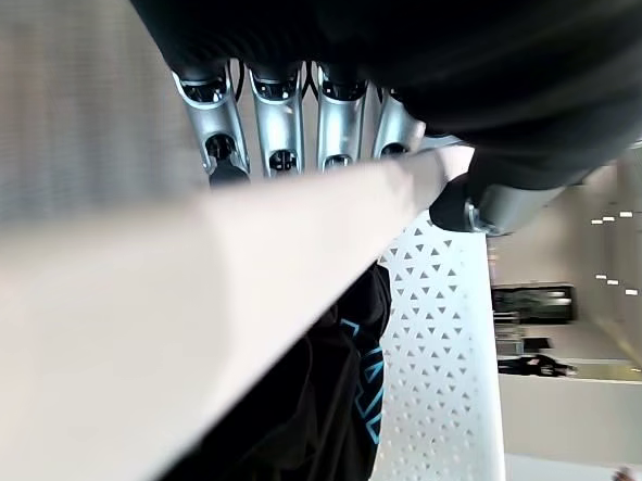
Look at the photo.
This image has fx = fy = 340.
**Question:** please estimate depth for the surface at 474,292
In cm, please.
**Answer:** Somewhere near 21.8 cm.

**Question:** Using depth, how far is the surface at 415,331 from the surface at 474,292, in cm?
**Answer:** My estimate is 5.0 cm.

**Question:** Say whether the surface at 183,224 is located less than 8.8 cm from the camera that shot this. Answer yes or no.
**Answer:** yes

